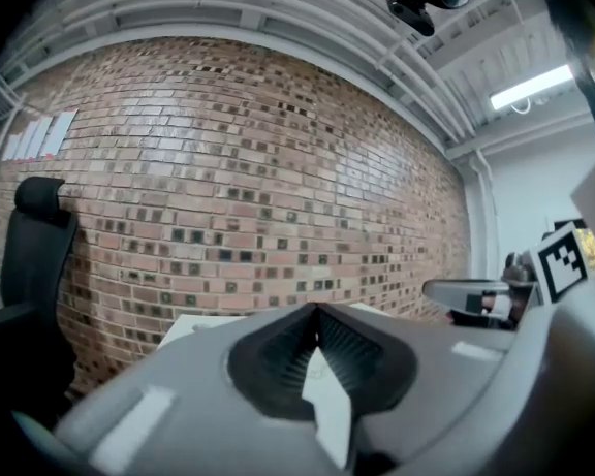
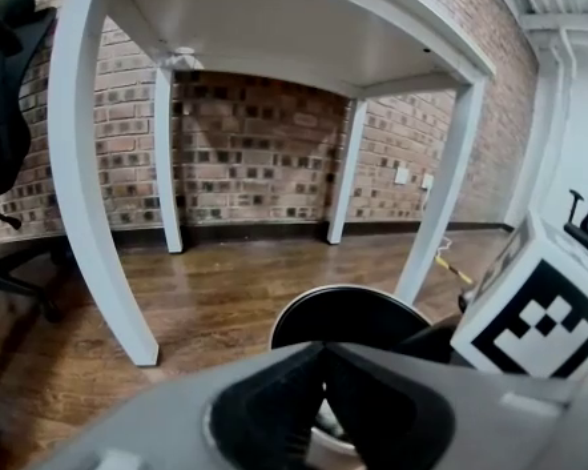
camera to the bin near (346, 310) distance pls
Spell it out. twenty-eight centimetres
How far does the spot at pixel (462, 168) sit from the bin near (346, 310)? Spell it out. forty-three centimetres
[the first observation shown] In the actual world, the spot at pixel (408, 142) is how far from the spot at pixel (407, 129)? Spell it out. eighteen centimetres
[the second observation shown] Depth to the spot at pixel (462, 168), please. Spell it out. thirty-seven centimetres
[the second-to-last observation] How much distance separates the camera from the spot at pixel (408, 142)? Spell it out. one hundred centimetres
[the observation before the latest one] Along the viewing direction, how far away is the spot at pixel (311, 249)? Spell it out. sixty-five centimetres
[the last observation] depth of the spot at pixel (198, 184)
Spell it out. seventy-two centimetres
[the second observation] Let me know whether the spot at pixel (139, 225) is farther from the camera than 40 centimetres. yep
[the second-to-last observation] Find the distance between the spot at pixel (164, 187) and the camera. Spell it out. forty-five centimetres
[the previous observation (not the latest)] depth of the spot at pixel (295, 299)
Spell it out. sixty-one centimetres
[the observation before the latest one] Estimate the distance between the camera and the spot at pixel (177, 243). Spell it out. forty-seven centimetres
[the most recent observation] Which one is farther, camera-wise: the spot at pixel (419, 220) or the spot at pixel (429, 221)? the spot at pixel (419, 220)
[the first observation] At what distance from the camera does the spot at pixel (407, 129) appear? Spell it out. one hundred two centimetres
